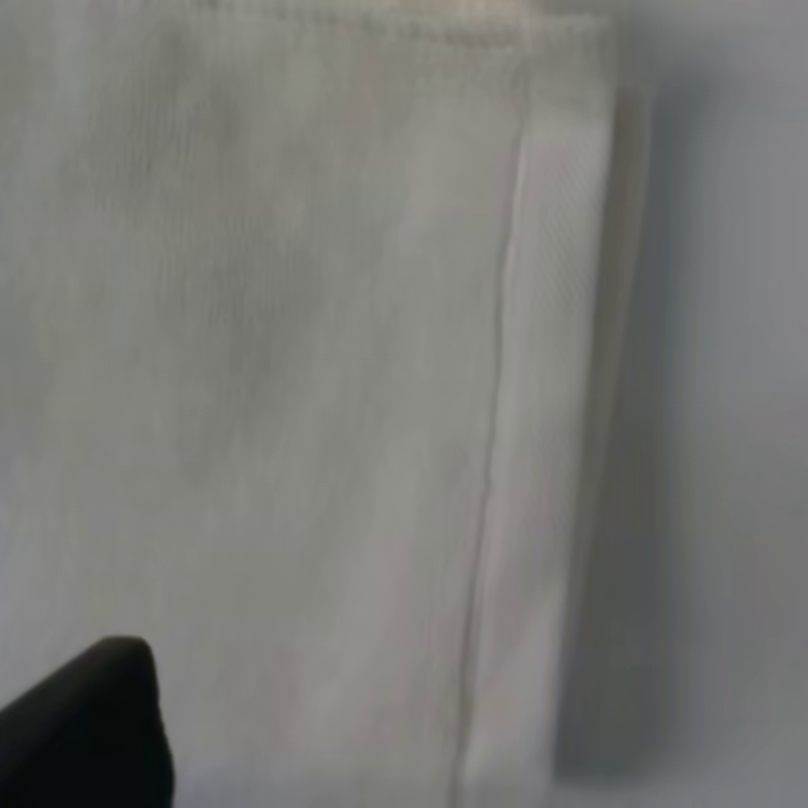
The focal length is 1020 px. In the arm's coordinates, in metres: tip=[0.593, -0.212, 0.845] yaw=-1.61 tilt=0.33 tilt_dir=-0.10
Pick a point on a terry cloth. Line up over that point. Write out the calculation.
Terry cloth: at (268, 388)
Spot straight below the gripper: (506, 517)
Gap right in the image ≈ -0.050 m
Gap up in the image ≈ 0.027 m
Image right, in the arm's axes = (cos(yaw), sin(yaw)) = (cos(-1.61), sin(-1.61)) = (-0.039, -0.999)
Image up, in the arm's axes = (-sin(yaw), cos(yaw)) = (0.999, -0.039)
Move = gap right · image right + gap up · image up = -0.050 · (-0.039, -0.999) + 0.027 · (0.999, -0.039) = (0.029, 0.049) m
Goal = tip + move = (0.593, -0.212) + (0.029, 0.049) = (0.622, -0.163) m
Length of the move = √(0.029² + 0.049²) = 0.057 m
Lined up to begin with (within 0.02 m)? 0.057 ≥ 0.02, so no
